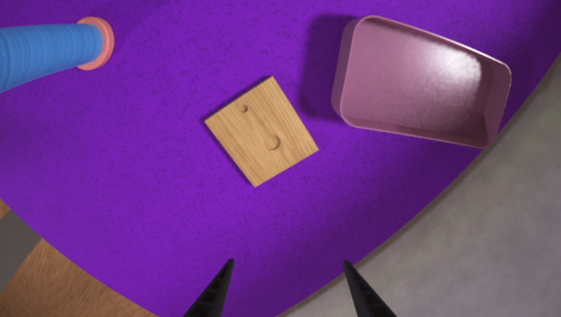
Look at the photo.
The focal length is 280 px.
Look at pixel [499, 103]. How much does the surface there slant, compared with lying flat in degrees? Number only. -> 90
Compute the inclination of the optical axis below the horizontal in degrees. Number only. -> 65
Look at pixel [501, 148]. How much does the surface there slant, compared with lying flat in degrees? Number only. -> 90
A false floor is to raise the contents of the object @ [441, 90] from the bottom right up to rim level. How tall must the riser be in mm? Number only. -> 51
